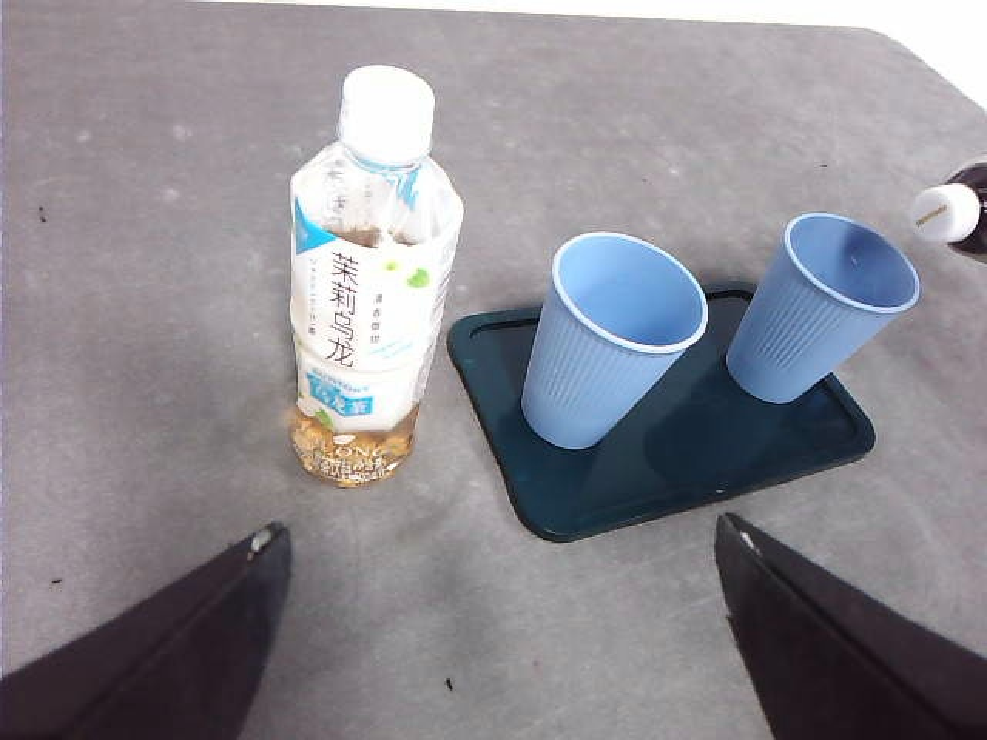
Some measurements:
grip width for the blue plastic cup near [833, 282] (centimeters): 7.5
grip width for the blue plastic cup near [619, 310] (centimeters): 7.1
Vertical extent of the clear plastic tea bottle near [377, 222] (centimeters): 20.9
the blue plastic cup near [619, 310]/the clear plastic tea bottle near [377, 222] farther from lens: blue plastic cup
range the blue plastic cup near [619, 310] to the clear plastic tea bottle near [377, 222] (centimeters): 19.4
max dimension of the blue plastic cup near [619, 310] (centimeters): 11.7
